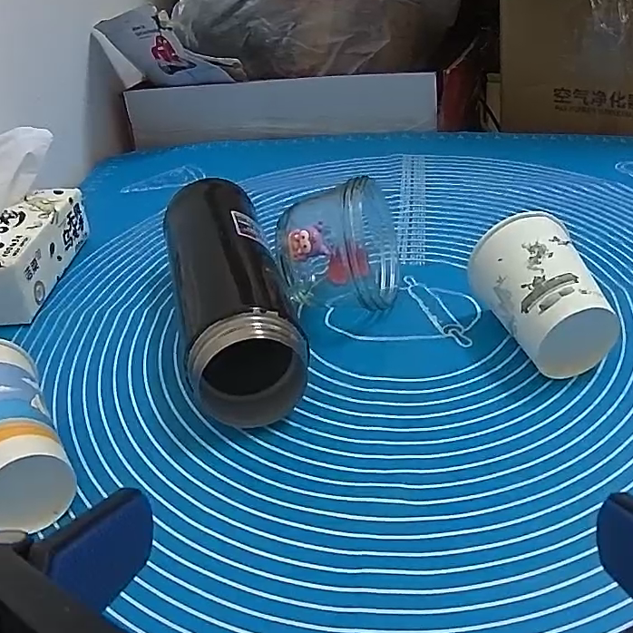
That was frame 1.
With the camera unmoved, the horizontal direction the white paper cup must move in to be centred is left.
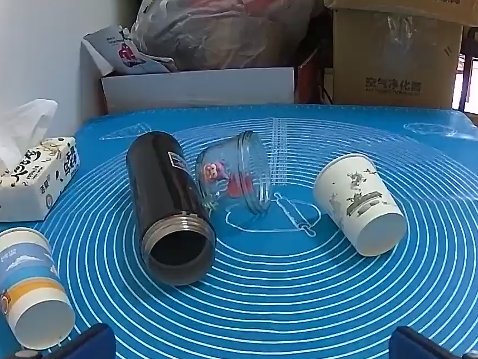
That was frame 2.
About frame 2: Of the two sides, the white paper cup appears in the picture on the right.
